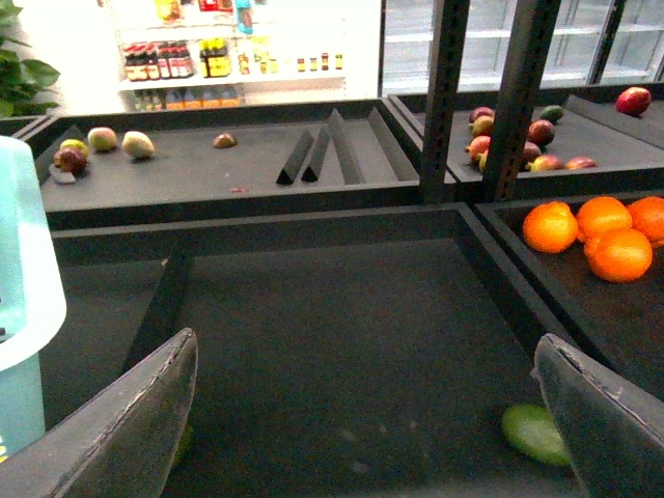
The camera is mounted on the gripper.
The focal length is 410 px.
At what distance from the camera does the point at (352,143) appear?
About 136.0 centimeters from the camera.
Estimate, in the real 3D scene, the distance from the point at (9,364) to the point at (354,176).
I get 96.1 centimeters.
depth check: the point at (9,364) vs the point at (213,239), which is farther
Probably the point at (213,239).
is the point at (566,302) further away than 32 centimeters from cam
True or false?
true
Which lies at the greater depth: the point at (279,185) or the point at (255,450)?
Farther: the point at (279,185)
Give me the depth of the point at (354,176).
The point at (354,176) sits about 111.4 centimeters away.
